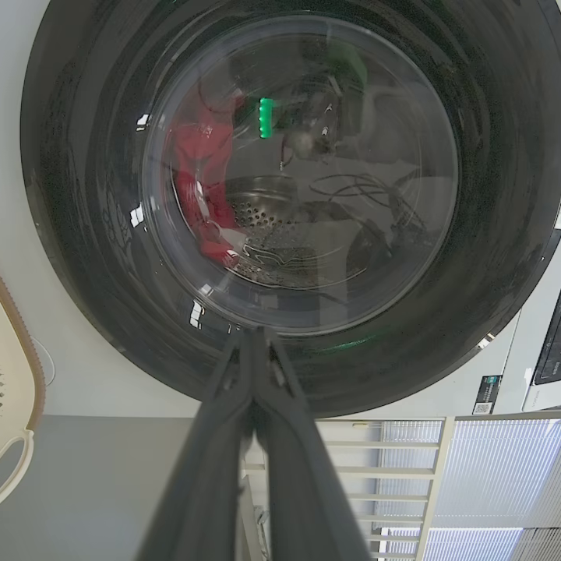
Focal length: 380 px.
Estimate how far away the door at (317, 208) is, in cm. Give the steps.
True span ≈ 42.2 cm
Opposite edges: (32, 208), (559, 208)
Span in the image = 559 - 32 = 527 px
Distance = focal length · true span / span in the image = 380 · 42.2 / 527 = 30.4 cm
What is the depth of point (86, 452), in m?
0.732
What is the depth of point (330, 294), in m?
0.399
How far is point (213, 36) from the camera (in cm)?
29.1
